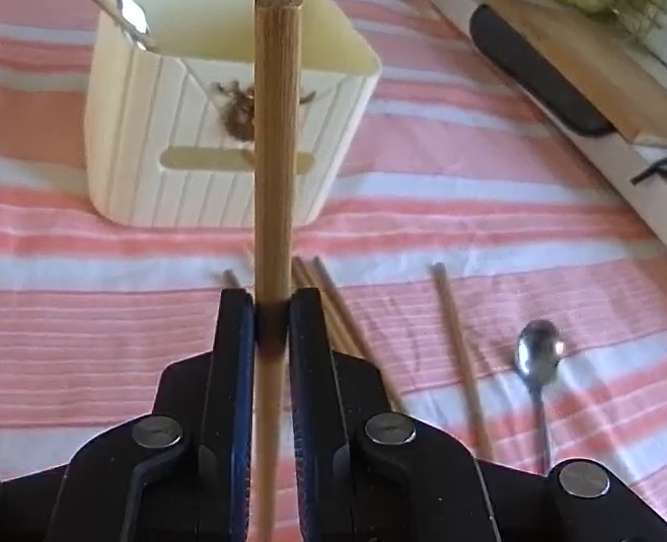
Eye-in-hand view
Query: So which is further, the cream holder @ (167,127) or the spot at (15,97)?
Result: The spot at (15,97).
Query: From the camera's point of view, is the spot at (28,223) more than 820 mm away? Return a boolean.
Result: False
Query: I need the actual distance from the cream holder @ (167,127) to the spot at (557,150), not the on-screen one.
Result: 492 mm.
Query: The spot at (524,395) nearer to the lens than the spot at (557,150)? Return a boolean.
Result: True
Query: Report the point-to-point distance between the spot at (632,420) and the spot at (73,201).
Result: 415 mm.
Query: In this picture, how far from the camera is the spot at (153,203)?
Result: 368 mm.
Query: Estimate the true distance between the spot at (28,223) and the spot at (153,203).
Result: 79 mm.
Query: Does the spot at (632,420) sit beyond the 840 mm mark from the camera? Return a boolean.
Result: False
